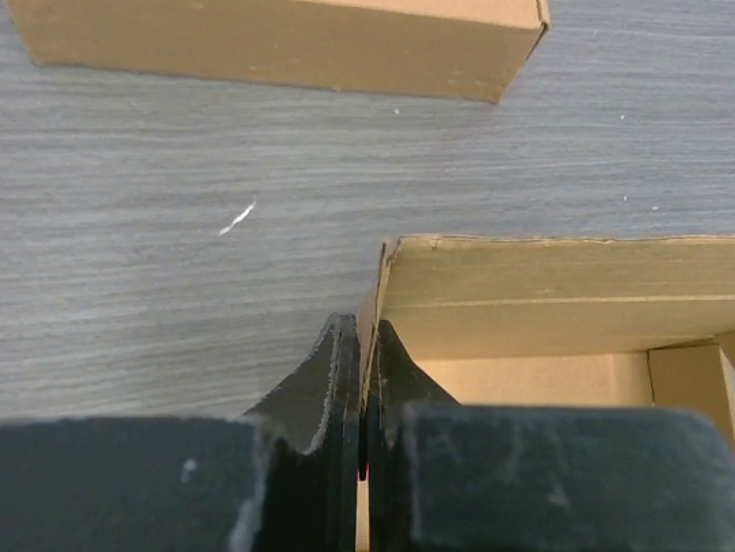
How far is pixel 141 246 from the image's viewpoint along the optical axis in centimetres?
26.2

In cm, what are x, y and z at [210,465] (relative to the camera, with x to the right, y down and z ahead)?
(-0.9, 1.1, 3.2)

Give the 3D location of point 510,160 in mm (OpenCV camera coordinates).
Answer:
(86, -69, 318)

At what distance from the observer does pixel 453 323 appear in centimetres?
18.2

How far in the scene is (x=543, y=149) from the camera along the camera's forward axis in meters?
0.33

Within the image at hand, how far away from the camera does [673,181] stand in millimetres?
341

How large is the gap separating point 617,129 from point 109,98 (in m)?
0.30

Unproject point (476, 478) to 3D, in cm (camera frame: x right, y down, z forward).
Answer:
(0.7, 1.2, 3.2)

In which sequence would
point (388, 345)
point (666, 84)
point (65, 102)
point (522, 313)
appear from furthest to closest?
point (666, 84) > point (65, 102) > point (522, 313) > point (388, 345)

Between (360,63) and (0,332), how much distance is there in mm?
218

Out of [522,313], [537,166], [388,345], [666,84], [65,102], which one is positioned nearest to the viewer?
[388,345]

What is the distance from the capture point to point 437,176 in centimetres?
30.5

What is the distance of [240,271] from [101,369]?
0.255 feet

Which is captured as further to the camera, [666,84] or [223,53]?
[666,84]

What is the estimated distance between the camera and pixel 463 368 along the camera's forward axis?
271 millimetres

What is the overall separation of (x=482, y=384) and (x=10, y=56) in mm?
295

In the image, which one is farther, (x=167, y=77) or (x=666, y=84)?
(x=666, y=84)

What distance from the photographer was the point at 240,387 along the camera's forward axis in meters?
0.26

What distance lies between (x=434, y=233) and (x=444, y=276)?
0.17m

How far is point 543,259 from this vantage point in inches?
4.73

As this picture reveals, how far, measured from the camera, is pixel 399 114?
310 mm

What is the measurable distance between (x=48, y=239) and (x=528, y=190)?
0.26m

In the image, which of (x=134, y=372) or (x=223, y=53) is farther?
(x=223, y=53)
